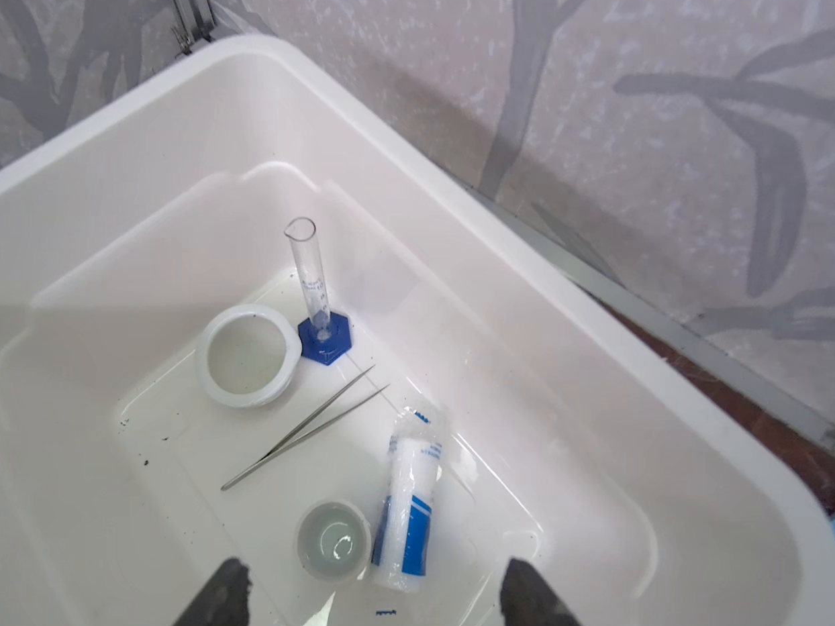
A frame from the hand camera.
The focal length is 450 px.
### If a flashlight at the white blue-labelled bottle located at (411, 508) were aimed straight at the large white ceramic cup located at (246, 355), which way across the photo would its beam point, right or left? Format: JSON
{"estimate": "left"}

### If columns are counted from the image's left edge, is the white blue-labelled bottle located at (411, 508)'s column number minus the large white ceramic cup located at (246, 355)'s positive or negative? Format: JSON
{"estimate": "positive"}

